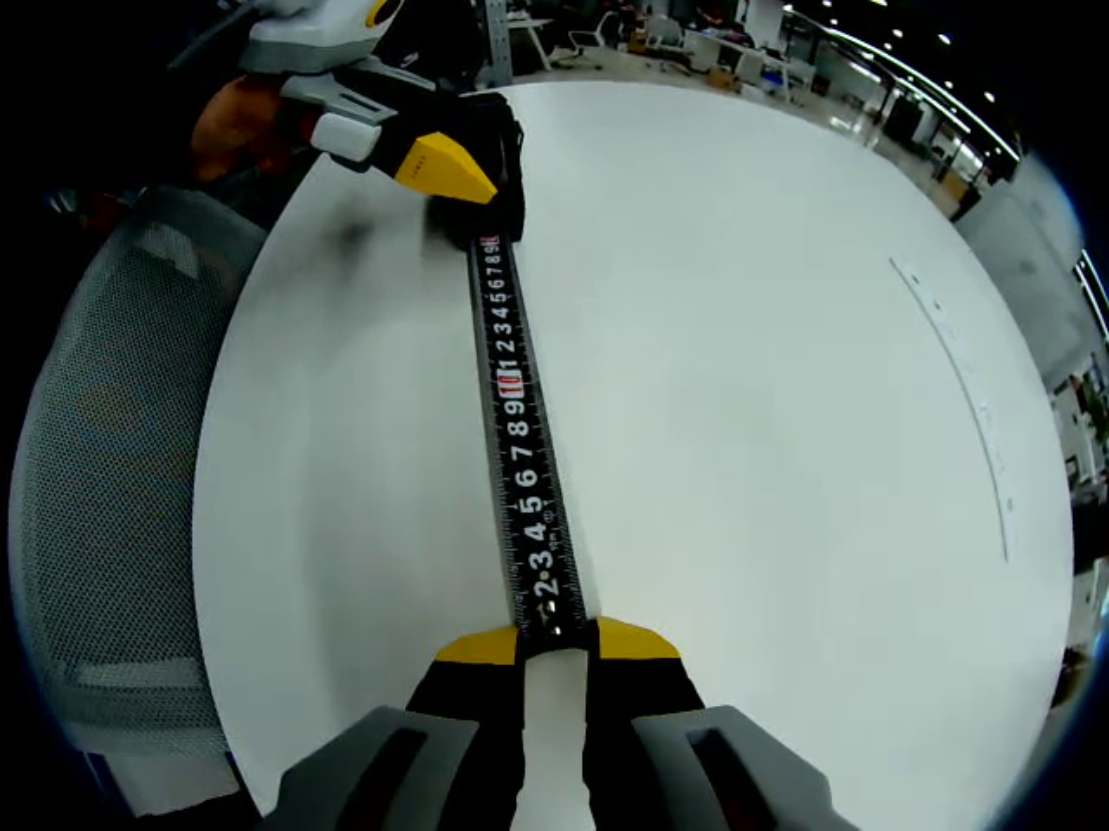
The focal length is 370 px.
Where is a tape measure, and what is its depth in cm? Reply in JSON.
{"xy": [548, 606], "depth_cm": 10.7}
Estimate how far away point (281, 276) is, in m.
0.194
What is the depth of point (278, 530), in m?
0.134
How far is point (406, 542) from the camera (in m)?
0.135
